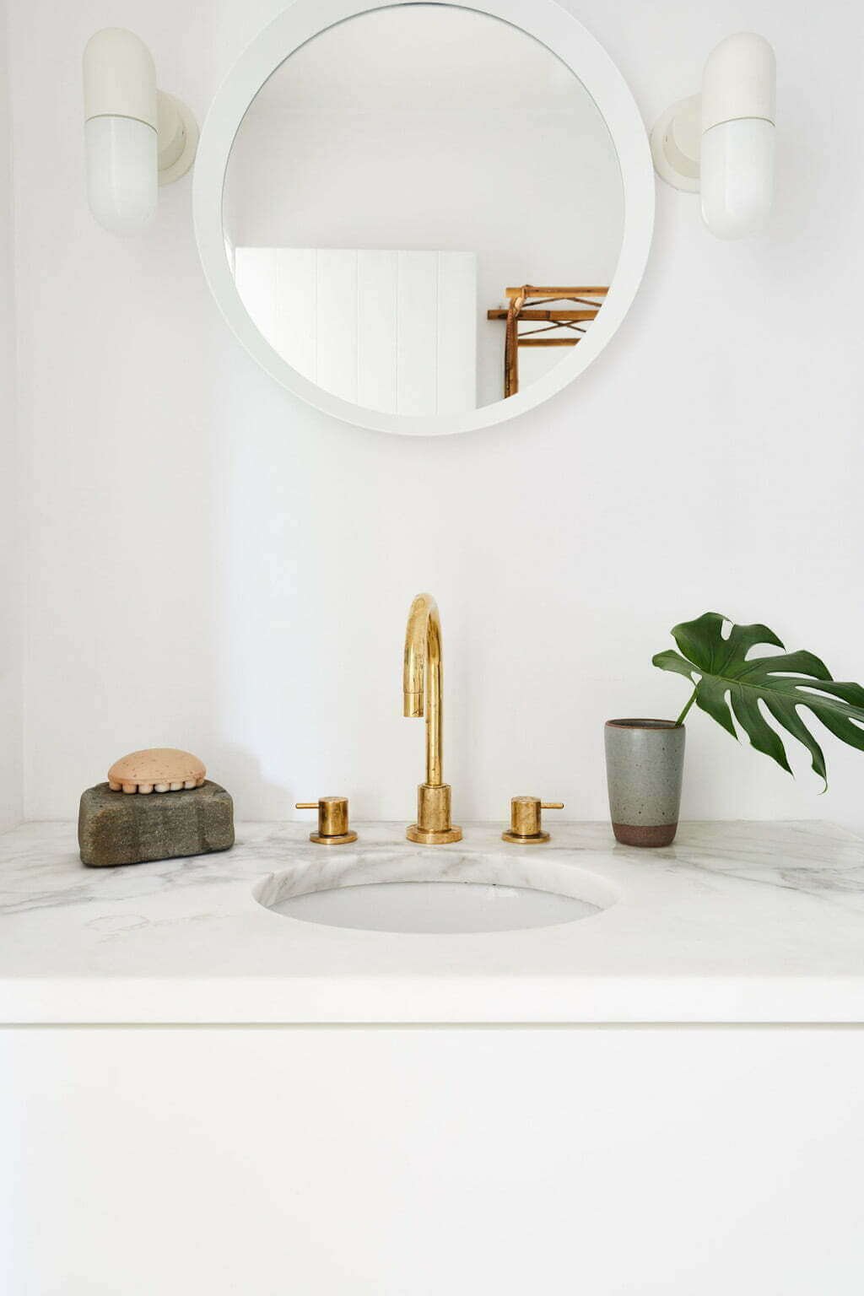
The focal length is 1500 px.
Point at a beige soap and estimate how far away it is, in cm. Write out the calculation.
Location: (157, 771)
Endpoints: (108, 774), (203, 768)
Apparent size = √((203 - 108)² + (774 - 768)²) = 95 px
True size ≈ 9.9 cm
Depth = focal length · true size / apparent size = 1500 · 9.9 / 95 = 156.3 cm
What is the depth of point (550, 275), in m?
1.681
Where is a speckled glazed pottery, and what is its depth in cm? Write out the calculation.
Location: (644, 779)
Endpoints: (644, 720), (645, 845)
Apparent size = √((645 - 644)² + (845 - 720)²) = 125 px
True size ≈ 12.9 cm
Depth = focal length · true size / apparent size = 1500 · 12.9 / 125 = 154.8 cm
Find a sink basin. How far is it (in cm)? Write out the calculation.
Location: (434, 892)
Endpoints: (253, 892), (616, 897)
Apparent size = √((616 - 253)² + (897 - 892)²) = 363 px
True size ≈ 37.7 cm
Depth = focal length · true size / apparent size = 1500 · 37.7 / 363 = 155.8 cm
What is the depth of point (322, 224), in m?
1.675
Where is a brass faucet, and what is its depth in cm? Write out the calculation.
Location: (430, 708)
Endpoints: (420, 594), (435, 845)
Apparent size = √((435 - 420)² + (845 - 594)²) = 251 px
True size ≈ 26.9 cm
Depth = focal length · true size / apparent size = 1500 · 26.9 / 251 = 160.8 cm
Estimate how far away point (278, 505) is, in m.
1.722
